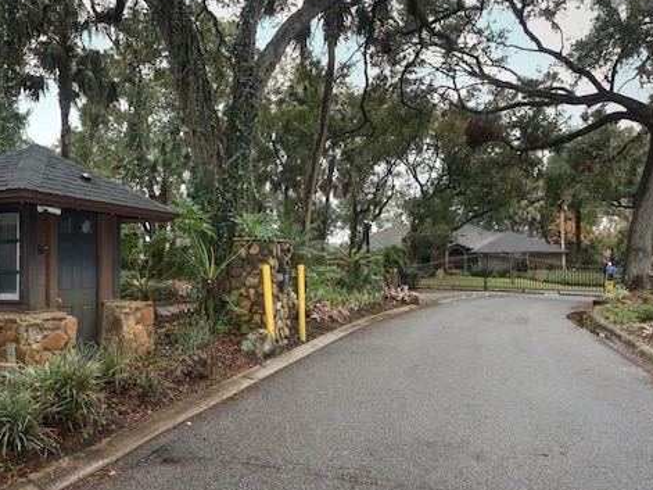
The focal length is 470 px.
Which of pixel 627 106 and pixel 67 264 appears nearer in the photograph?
pixel 67 264

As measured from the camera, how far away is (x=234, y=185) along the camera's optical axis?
7884 mm

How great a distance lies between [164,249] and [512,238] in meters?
33.5

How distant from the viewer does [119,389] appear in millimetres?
4259

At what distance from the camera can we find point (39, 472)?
295 cm

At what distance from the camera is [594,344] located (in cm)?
834

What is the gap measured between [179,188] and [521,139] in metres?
13.2

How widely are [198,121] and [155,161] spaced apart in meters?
9.58

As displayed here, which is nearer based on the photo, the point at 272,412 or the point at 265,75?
the point at 272,412

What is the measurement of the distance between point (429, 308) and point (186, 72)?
906cm

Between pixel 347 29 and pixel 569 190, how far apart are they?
43.3ft

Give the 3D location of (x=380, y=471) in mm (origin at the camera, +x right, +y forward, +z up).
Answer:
(364, 3250, -1558)

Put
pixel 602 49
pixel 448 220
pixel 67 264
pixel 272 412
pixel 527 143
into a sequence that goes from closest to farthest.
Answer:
pixel 272 412 → pixel 67 264 → pixel 602 49 → pixel 527 143 → pixel 448 220

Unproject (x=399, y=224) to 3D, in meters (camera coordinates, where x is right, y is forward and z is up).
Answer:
(6.61, 43.77, 1.90)

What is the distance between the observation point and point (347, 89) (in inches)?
795

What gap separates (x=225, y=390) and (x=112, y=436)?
1.54 m

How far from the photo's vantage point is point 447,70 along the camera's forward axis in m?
16.8

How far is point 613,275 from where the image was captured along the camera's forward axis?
23400 millimetres

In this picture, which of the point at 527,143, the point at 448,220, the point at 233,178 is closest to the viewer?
the point at 233,178

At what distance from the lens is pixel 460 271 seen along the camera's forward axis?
3193 centimetres

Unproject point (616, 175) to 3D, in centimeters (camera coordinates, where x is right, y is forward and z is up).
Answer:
(1210, 2098, 291)

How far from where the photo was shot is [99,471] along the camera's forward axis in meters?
3.11
